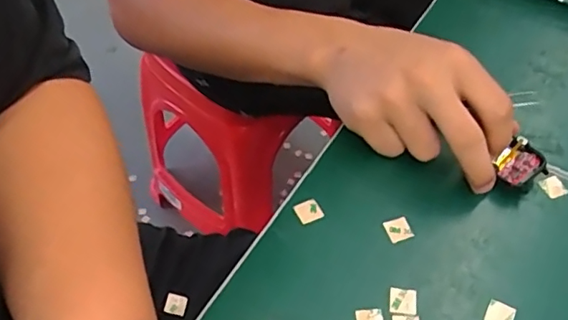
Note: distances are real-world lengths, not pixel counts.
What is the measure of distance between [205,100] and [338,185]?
0.52m

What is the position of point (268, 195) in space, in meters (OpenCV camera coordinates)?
(-0.026, 0.067, 0.998)

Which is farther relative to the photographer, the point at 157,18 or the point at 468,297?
the point at 157,18

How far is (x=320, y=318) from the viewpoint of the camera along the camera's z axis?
0.30 m

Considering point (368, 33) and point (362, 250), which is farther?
point (368, 33)

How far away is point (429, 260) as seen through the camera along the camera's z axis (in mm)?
323

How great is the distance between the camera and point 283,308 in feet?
1.01

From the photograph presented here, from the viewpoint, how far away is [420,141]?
13.74 inches

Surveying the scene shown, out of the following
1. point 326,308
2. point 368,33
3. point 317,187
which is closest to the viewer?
point 326,308

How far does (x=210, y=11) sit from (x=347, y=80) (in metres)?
0.17

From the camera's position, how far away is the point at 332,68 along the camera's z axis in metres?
0.39

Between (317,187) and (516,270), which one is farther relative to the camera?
(317,187)

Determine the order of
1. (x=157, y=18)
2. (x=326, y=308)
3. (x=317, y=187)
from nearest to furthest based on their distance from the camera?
(x=326, y=308)
(x=317, y=187)
(x=157, y=18)

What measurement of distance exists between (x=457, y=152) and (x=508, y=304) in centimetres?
9.6

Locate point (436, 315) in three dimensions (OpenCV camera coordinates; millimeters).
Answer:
(88, 89, 301)

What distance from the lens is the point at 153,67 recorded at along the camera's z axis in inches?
35.09

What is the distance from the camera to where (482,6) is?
48.1 centimetres

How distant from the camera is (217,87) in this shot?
75.6 cm

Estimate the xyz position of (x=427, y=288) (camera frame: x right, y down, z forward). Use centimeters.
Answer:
(8.5, 7.6, 31.1)

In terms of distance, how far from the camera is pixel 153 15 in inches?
20.72

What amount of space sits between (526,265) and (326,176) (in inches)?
5.39

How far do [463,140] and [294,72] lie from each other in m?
0.15
